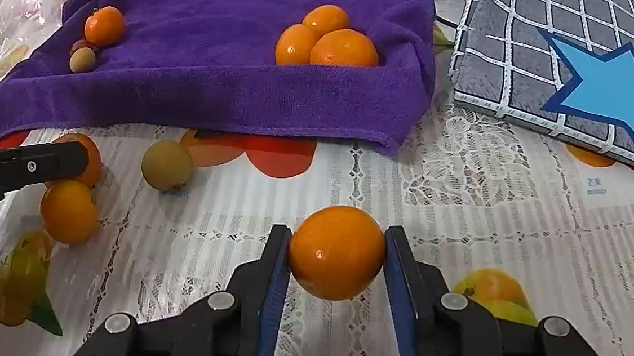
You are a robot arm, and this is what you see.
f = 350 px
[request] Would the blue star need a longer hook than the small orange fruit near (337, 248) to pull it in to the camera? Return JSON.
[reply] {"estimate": "yes"}
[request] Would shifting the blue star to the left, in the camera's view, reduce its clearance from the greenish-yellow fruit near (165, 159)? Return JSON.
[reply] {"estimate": "yes"}
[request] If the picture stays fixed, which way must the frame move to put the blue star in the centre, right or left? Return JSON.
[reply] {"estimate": "right"}
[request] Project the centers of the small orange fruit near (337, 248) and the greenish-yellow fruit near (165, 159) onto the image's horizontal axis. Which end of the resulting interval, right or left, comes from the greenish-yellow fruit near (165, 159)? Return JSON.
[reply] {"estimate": "left"}
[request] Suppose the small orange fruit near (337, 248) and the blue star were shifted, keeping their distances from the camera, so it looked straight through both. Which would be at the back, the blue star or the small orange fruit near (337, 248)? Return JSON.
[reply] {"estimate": "the blue star"}
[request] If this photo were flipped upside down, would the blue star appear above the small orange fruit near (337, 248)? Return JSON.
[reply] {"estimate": "no"}
